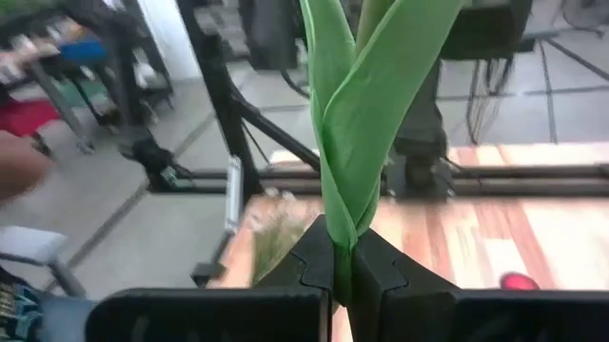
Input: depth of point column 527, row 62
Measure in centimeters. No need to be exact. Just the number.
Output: 310
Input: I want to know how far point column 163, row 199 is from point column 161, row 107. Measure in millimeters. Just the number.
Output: 1939
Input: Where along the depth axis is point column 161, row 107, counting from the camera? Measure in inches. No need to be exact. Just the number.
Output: 146
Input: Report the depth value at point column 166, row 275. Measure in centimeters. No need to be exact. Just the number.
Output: 164
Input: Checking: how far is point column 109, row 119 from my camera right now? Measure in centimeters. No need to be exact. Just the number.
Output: 316
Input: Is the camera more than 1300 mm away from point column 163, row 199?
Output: yes
